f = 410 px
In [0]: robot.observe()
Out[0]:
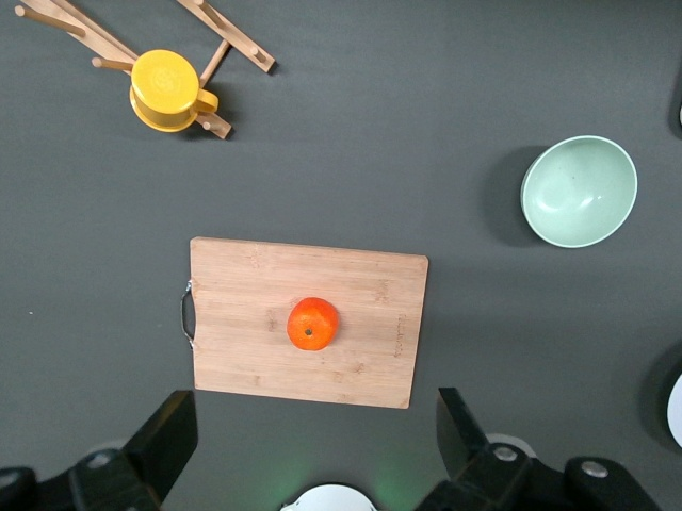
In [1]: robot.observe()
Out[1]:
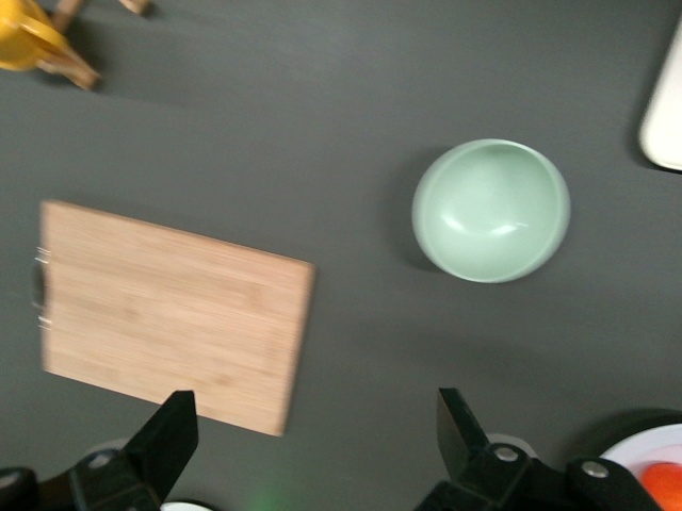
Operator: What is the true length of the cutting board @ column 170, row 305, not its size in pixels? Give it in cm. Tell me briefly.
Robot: The physical length of the cutting board @ column 170, row 305 comes to roughly 34.7 cm.
